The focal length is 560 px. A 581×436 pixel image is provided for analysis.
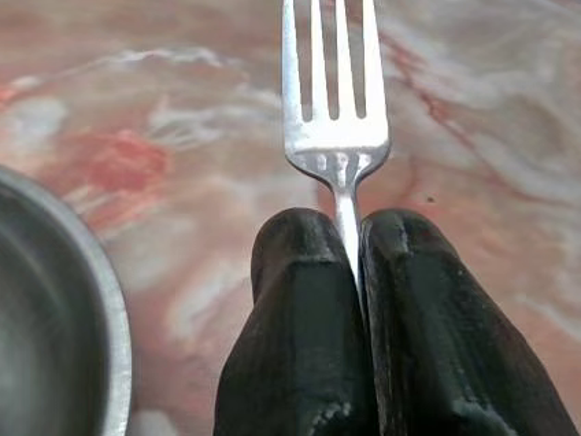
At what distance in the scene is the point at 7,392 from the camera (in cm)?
15.3

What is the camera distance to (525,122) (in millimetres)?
321

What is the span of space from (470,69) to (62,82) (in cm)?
24.6

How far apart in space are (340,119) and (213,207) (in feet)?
0.355

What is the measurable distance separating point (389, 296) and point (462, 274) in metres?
0.010

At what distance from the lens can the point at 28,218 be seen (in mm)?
172

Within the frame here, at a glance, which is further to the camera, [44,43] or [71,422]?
[44,43]

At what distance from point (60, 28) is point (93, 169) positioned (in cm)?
13.2

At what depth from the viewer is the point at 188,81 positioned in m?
0.293

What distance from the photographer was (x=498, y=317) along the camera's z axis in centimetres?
6.9

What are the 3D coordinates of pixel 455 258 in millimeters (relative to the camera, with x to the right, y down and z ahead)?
(23, 6, 80)

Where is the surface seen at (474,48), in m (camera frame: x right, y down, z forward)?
(0.124, -0.115, 0.383)

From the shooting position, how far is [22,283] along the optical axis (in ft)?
0.559

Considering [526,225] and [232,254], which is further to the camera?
[526,225]

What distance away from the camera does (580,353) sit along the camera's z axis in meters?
0.204

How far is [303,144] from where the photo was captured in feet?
0.410

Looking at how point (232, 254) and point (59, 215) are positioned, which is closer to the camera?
point (59, 215)

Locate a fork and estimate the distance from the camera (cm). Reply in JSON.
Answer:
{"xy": [337, 143], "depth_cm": 12.4}
